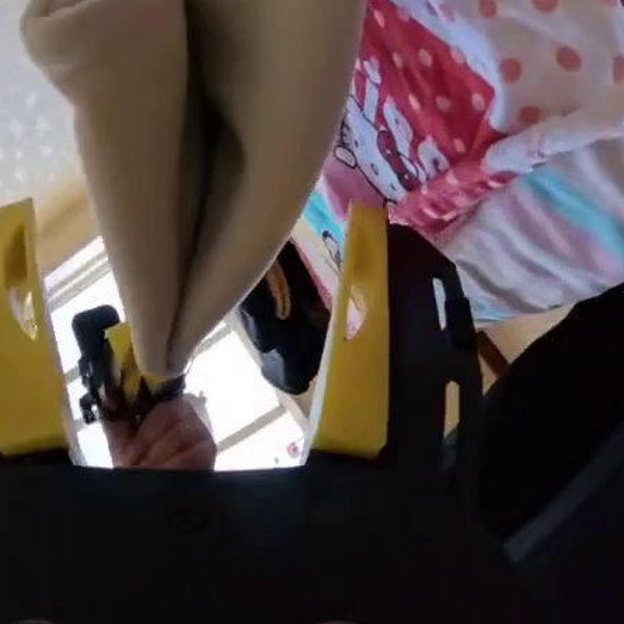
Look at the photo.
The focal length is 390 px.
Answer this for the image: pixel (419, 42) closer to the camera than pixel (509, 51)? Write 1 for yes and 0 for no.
0
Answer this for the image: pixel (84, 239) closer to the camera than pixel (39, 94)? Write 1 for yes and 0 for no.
0
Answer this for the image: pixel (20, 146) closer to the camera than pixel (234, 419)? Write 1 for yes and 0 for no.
1
